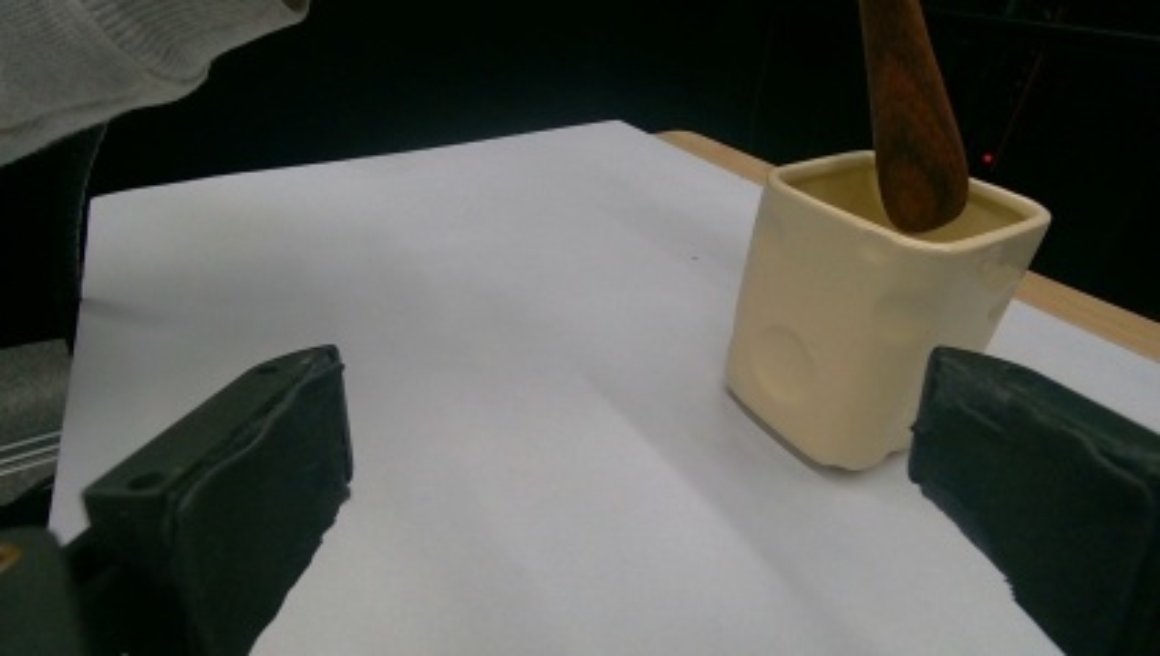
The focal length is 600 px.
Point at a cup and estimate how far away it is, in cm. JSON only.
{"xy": [863, 293], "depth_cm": 20.3}
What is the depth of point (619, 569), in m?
0.212
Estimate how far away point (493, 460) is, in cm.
25.4
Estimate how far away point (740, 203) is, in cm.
49.4
